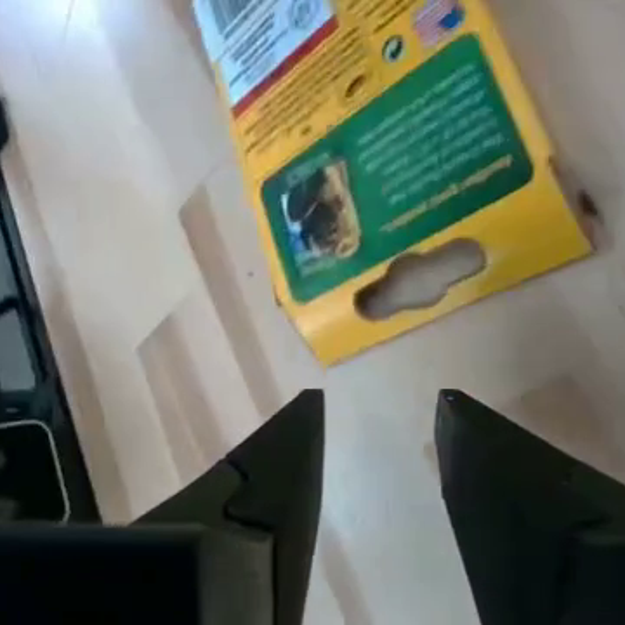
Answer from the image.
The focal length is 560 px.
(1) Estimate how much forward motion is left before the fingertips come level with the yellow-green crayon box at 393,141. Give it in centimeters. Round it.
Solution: 3 centimeters.
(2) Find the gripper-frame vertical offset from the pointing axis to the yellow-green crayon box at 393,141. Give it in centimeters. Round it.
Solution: Up by 5 centimeters.
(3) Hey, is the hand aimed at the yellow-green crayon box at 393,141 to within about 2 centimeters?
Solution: No.
